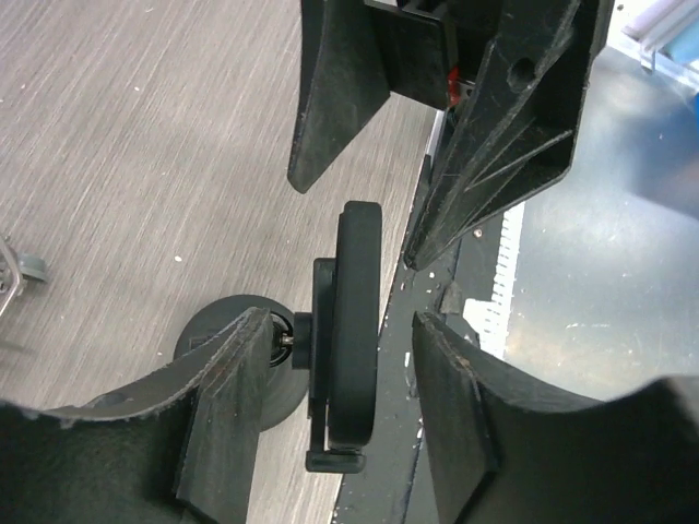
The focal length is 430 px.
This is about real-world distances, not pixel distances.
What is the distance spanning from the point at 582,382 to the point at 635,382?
70 mm

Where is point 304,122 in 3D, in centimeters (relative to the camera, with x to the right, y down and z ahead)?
(-2.2, -6.6, 19.9)

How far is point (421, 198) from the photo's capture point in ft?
1.484

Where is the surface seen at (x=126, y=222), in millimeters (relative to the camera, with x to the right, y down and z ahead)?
(-191, -36, 362)

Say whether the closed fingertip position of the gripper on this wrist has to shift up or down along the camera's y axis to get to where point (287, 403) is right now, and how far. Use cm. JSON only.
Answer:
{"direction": "down", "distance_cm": 9.3}

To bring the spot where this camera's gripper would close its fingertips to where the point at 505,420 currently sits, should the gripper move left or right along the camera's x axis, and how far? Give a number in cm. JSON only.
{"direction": "right", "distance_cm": 2.7}

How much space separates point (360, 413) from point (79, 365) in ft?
0.976

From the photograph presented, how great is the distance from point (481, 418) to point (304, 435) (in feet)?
0.995

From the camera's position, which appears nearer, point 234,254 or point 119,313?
point 119,313

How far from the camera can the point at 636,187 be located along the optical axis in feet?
1.800

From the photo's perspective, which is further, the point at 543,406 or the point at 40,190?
the point at 40,190

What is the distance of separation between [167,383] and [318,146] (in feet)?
0.514

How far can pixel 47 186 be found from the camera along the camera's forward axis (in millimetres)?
352

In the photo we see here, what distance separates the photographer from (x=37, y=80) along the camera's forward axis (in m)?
0.376

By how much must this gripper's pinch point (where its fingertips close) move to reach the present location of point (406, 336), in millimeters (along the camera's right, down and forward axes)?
(56, 50, 252)

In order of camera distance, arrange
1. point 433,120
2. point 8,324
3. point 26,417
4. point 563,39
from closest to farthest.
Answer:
point 26,417 → point 563,39 → point 8,324 → point 433,120

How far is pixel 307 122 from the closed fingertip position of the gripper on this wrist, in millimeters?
99

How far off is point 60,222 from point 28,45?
6.90 inches

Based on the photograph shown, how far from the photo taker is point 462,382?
0.086m

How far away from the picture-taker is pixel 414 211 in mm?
445

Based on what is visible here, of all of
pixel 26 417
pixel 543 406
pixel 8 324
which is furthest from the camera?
pixel 8 324

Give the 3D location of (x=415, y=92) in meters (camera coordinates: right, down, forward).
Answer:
(0.033, -0.088, 0.219)

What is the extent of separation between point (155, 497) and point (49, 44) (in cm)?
47.2

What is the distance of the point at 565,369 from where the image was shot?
1.436ft

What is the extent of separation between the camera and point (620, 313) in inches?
18.89

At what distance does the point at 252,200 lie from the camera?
15.72 inches

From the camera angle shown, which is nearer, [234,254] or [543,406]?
[543,406]
